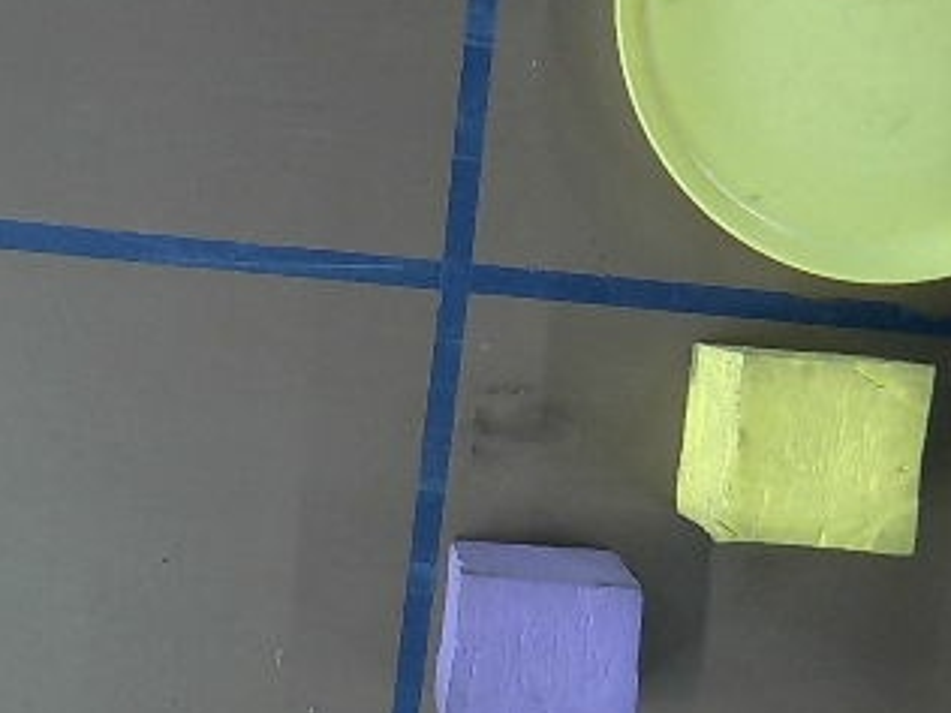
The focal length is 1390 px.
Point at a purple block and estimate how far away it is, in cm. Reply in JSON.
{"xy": [543, 621], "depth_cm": 43.8}
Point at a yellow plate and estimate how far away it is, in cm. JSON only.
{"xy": [904, 28], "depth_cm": 45.7}
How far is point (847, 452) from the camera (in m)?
0.426
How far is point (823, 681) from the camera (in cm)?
50.1
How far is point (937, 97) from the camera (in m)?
0.460
